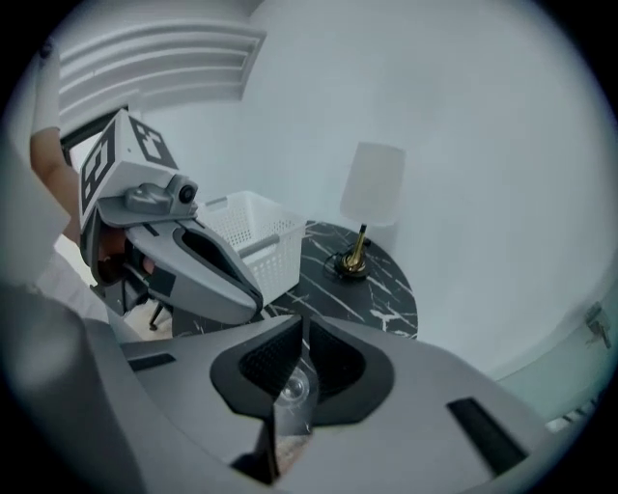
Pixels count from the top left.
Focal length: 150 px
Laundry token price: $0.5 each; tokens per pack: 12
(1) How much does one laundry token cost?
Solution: One laundry token costs $0.5.
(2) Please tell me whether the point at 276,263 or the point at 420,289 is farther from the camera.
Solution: the point at 420,289
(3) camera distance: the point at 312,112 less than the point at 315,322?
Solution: nope
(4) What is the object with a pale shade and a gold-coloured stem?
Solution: A table lamp
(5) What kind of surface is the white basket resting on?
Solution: A dark tabletop with white veins
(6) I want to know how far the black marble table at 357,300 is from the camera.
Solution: 40.1 cm
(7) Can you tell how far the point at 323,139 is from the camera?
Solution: 61.6 cm
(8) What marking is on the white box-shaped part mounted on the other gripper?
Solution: It has black and white square marker patterns on its sides.
